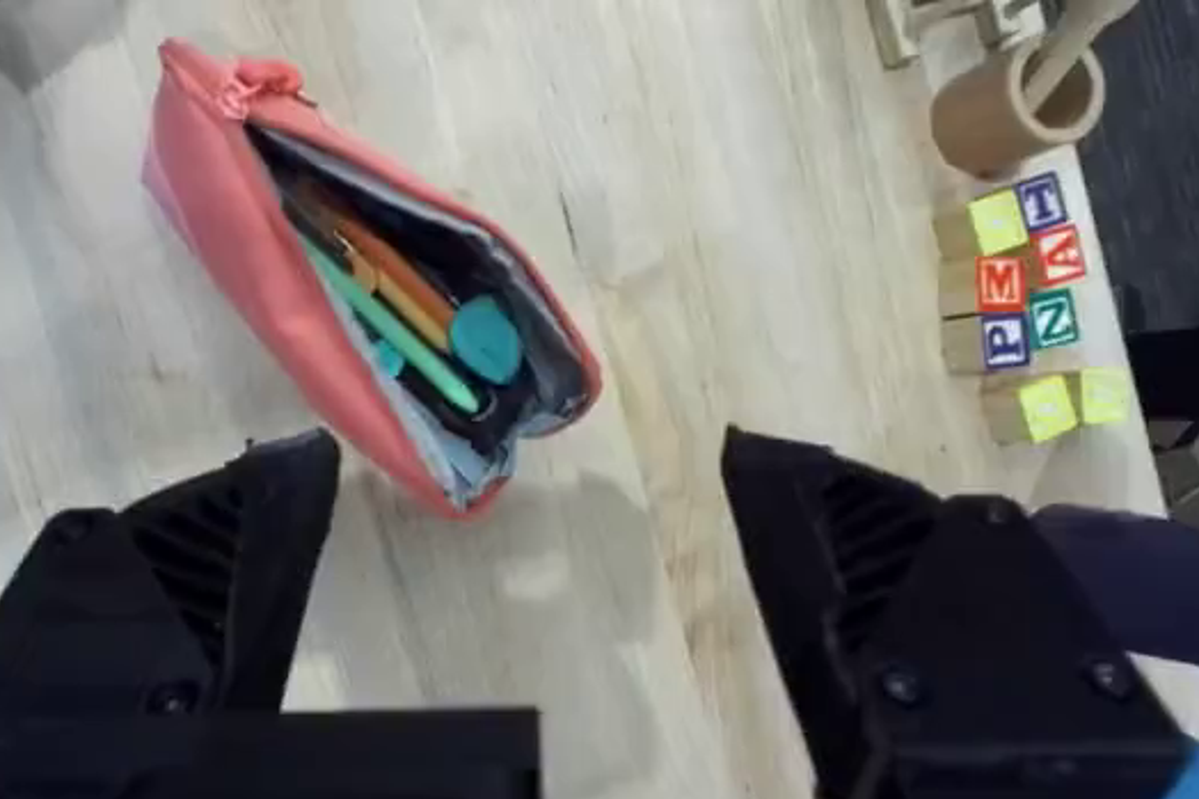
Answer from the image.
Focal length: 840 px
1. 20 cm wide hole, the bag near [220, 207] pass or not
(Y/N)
Y
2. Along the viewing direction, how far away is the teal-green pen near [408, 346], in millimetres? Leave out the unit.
373
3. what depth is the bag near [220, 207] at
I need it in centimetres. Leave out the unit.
32.4
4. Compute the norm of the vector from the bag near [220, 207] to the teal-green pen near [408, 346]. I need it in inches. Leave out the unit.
3.8
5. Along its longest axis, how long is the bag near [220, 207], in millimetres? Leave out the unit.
210
